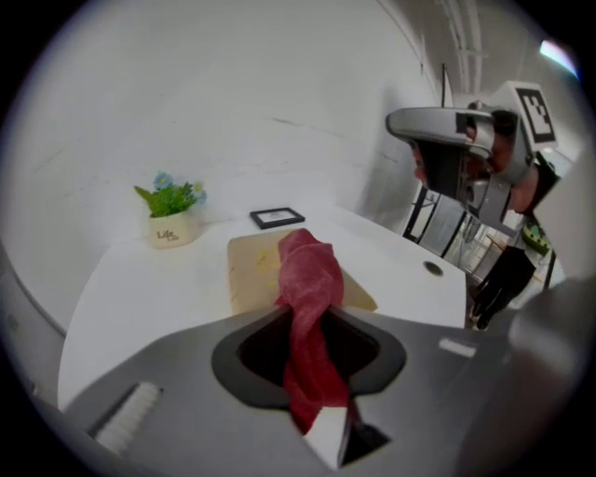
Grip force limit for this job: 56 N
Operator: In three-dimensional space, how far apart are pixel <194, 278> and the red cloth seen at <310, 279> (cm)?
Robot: 22.1 cm
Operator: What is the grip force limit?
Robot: 56 N
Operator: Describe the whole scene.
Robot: A gripper holds a red cloth over a tan board on a white table. A potted plant with blue flowers and a black-framed item sit near the back of the table, against a white wall. Another handheld device with a black and white marker is at the right.
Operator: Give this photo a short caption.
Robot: Gripper at work over a white table
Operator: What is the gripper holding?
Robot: A red cloth
